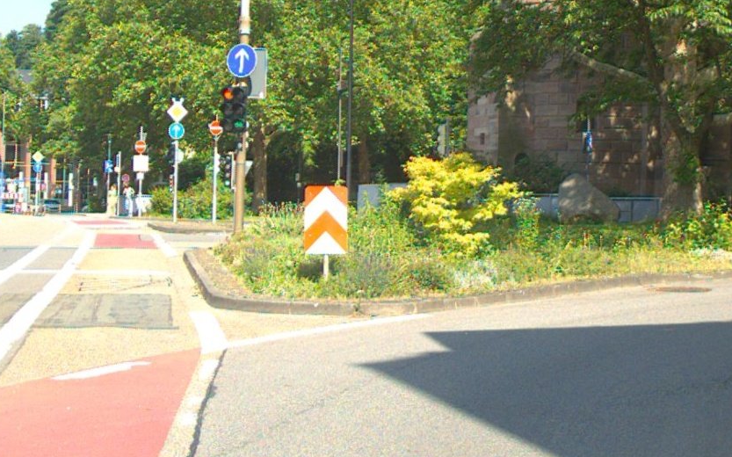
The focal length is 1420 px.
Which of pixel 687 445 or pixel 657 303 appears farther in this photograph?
pixel 657 303

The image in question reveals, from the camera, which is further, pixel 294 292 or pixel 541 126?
pixel 541 126

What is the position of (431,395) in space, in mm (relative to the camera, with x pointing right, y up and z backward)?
(466, -1124, -10099)

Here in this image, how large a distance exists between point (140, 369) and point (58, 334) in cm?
267

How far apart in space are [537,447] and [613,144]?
175 feet

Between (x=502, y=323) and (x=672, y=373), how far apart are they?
12.3ft

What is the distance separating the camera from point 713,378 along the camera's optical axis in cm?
1117

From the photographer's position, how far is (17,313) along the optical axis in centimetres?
1584

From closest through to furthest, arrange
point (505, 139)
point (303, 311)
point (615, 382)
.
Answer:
point (615, 382) → point (303, 311) → point (505, 139)

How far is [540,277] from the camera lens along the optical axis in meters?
18.7

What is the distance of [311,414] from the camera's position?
9408 millimetres

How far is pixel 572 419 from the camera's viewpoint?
365 inches

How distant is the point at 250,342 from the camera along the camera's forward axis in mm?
13194

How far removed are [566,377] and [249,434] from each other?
3.33 meters

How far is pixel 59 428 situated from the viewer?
346 inches

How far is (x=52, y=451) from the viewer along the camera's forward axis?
8.11 metres

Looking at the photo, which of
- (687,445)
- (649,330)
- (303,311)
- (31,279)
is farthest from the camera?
(31,279)

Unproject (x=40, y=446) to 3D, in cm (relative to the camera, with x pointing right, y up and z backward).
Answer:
(-187, -120, -820)

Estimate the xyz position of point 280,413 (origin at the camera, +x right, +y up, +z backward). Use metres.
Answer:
(-0.56, -1.16, -9.37)

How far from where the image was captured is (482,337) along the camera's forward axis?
13700 millimetres

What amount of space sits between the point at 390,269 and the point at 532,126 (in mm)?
45731

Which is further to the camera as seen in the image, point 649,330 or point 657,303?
point 657,303

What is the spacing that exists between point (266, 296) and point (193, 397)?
6535mm
